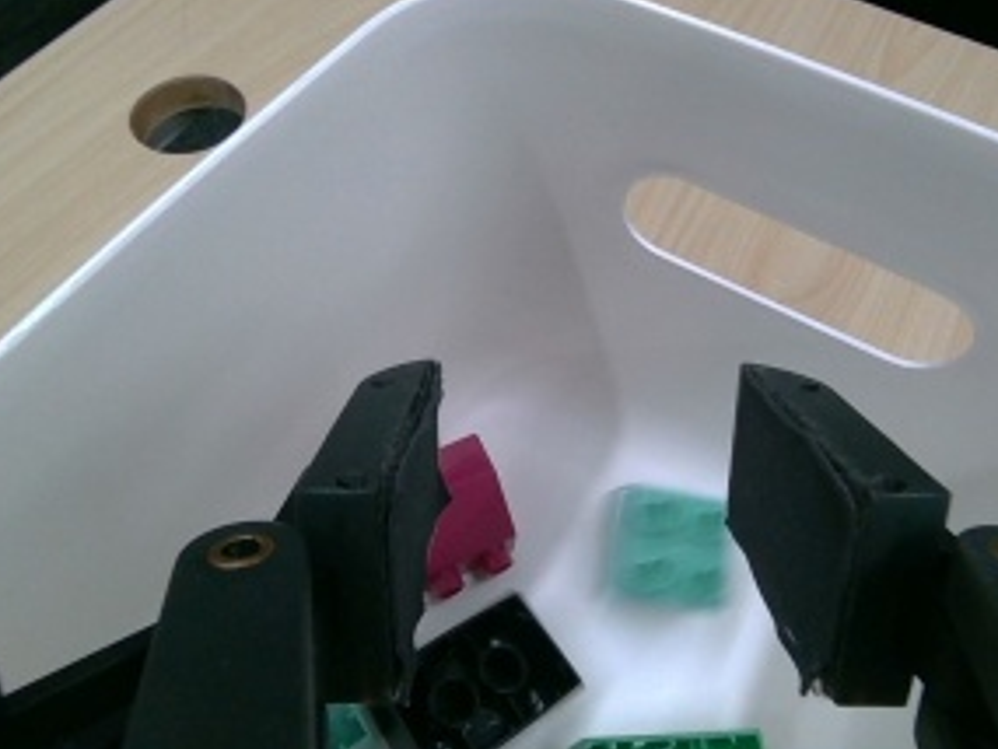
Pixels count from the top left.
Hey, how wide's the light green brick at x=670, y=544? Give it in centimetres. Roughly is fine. Approximately 4 centimetres.
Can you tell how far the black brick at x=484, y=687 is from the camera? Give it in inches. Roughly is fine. That's 8 inches.
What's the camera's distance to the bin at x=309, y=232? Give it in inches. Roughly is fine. The depth is 6 inches.
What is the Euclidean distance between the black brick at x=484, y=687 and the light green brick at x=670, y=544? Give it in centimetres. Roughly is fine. Straight line: 7 centimetres.
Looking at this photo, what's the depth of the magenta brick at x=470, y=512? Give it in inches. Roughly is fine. 9 inches or so.
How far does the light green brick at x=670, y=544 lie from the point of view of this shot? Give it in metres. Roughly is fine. Looks like 0.23 metres.
